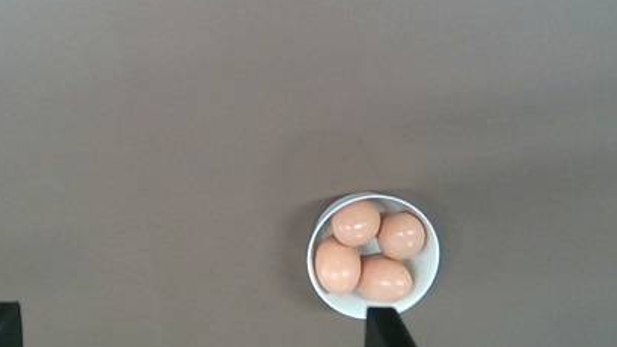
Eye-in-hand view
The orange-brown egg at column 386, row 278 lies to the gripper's right.
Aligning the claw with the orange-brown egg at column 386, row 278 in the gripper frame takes 14.8 cm to the right and 13.5 cm down.
